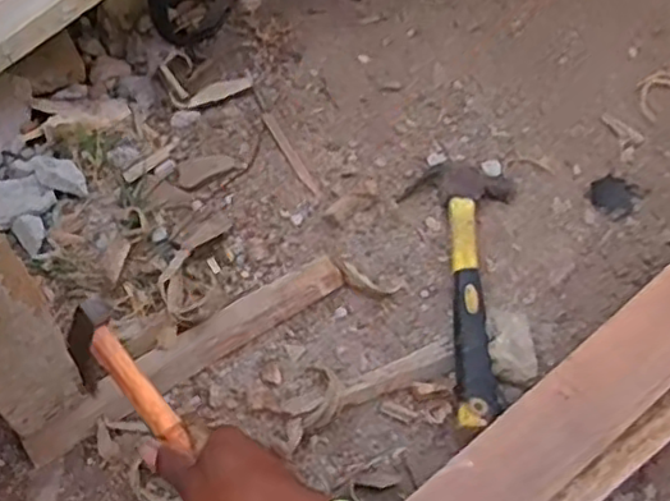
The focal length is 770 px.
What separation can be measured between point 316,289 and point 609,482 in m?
0.277

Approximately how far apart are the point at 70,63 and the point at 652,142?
587 mm

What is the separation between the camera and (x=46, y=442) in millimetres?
590

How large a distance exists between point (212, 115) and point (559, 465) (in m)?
0.458

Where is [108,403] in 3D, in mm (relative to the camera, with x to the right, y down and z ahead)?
(-189, 127, 611)

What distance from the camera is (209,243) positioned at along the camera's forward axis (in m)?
0.710

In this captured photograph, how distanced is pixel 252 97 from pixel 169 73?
0.286 ft

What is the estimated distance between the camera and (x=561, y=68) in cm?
88.5

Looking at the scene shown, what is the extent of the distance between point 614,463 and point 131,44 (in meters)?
0.608

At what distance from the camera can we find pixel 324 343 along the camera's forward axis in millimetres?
697

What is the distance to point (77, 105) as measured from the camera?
751 millimetres

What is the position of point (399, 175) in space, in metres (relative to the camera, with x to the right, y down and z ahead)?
(0.055, -0.068, 0.783)

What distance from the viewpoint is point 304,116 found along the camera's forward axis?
2.657 feet

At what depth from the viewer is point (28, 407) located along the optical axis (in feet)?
1.774

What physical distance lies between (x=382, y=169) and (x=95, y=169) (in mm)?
277

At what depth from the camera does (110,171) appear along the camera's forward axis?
28.31 inches

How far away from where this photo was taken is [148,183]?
0.725 metres

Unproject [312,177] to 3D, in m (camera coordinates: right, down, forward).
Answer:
(-0.027, -0.068, 0.769)
